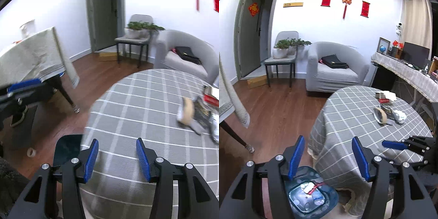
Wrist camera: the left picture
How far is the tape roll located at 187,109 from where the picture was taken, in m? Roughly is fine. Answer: 0.13
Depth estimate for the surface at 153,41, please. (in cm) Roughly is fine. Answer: 121
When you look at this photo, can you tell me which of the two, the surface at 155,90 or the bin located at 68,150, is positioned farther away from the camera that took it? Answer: bin located at 68,150
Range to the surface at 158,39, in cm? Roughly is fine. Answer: 71
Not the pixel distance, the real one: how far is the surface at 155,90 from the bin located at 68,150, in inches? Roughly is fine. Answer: 18
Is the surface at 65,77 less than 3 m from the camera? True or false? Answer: true
